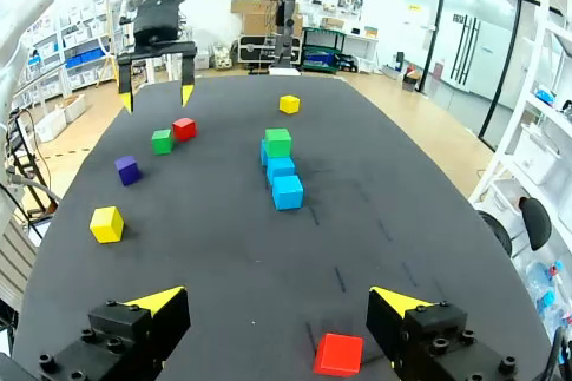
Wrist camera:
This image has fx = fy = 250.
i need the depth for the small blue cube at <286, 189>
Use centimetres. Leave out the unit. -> 29.1
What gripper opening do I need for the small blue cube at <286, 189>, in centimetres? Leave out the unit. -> 3.6
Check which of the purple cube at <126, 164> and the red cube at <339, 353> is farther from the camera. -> purple cube
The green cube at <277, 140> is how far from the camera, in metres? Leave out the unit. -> 0.316
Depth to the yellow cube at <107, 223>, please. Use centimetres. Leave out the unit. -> 22.1
